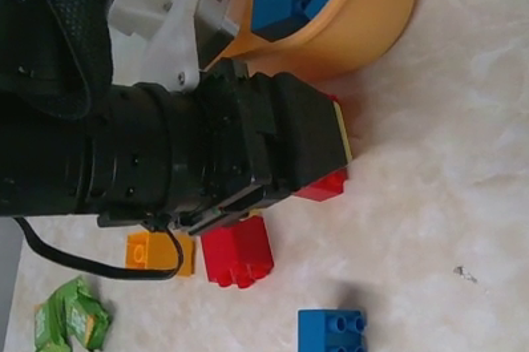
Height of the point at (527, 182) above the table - 0 cm
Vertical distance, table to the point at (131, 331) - 0 cm
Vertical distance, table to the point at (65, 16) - 18 cm
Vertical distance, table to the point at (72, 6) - 18 cm
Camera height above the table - 24 cm
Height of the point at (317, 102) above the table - 5 cm
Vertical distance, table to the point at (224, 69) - 11 cm
